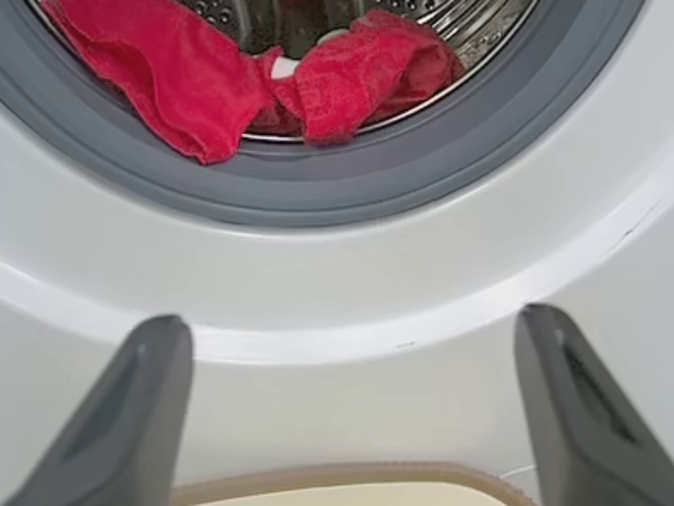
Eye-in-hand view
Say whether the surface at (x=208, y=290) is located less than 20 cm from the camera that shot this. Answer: Nope
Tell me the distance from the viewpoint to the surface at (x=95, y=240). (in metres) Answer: 0.405 m or so.
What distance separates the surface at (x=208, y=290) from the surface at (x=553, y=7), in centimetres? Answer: They're about 21.8 cm apart.
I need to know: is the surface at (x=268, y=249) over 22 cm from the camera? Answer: Yep
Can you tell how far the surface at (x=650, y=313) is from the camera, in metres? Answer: Approximately 0.452 m.
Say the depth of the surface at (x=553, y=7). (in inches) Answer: Looks like 15.0 in.
